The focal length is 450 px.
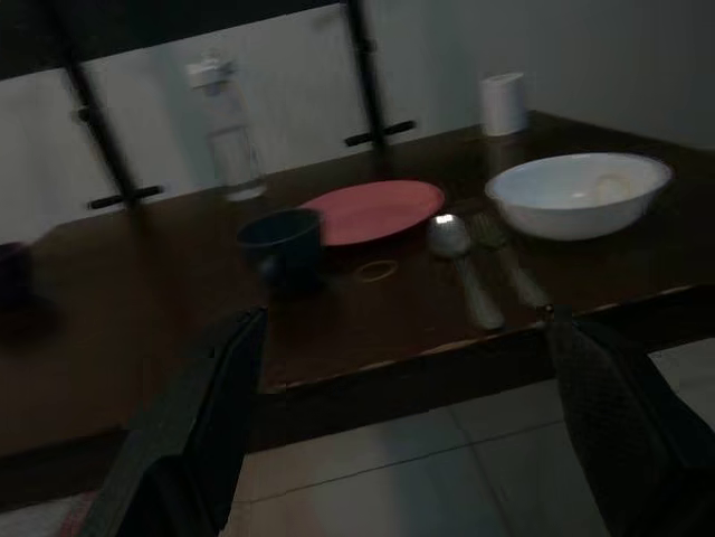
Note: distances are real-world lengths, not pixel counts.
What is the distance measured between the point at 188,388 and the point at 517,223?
1.349 ft

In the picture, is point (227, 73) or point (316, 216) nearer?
point (316, 216)

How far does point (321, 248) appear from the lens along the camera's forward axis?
44.4 centimetres

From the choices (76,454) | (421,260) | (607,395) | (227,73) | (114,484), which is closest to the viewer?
(114,484)

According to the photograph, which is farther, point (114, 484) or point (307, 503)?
point (307, 503)

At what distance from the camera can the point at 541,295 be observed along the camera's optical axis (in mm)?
350

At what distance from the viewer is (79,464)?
1.071 feet

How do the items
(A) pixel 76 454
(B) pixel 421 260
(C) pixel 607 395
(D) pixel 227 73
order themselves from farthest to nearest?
(D) pixel 227 73
(B) pixel 421 260
(A) pixel 76 454
(C) pixel 607 395

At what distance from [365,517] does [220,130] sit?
31.10 inches

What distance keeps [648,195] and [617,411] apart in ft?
1.182

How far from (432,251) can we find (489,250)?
0.184 ft

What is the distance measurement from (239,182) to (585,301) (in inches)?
25.32

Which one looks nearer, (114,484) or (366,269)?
(114,484)

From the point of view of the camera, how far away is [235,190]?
0.831 m

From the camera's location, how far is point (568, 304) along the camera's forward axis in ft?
1.088

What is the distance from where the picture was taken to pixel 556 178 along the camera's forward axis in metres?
0.496

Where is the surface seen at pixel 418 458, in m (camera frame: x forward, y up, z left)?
(1.009, -0.432, -0.137)

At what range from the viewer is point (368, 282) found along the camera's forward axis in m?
0.434

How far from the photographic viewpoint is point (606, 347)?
0.276 ft

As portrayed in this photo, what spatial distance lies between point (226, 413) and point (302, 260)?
346 millimetres

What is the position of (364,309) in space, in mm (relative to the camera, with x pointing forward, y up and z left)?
(392, -39, -7)

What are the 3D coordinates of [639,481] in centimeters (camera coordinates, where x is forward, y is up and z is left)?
(7.3, -3.5, -4.5)

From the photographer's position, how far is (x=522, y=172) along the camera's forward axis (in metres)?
0.496
